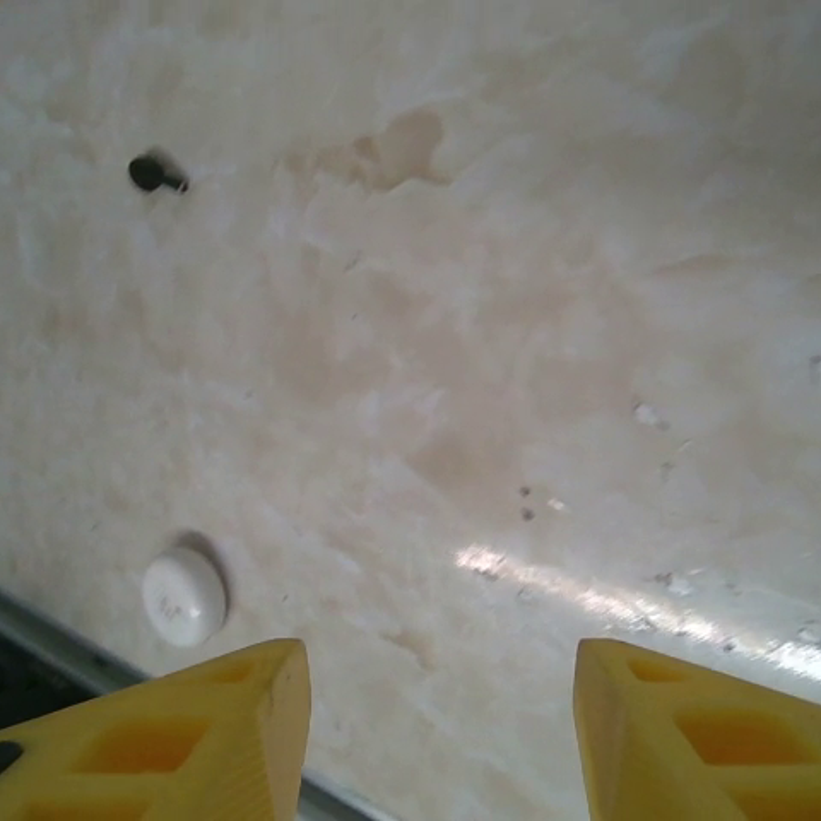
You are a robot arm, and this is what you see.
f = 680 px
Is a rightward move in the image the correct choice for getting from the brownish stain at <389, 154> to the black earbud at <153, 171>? No
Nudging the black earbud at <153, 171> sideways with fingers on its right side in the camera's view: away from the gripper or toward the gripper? Away from the gripper
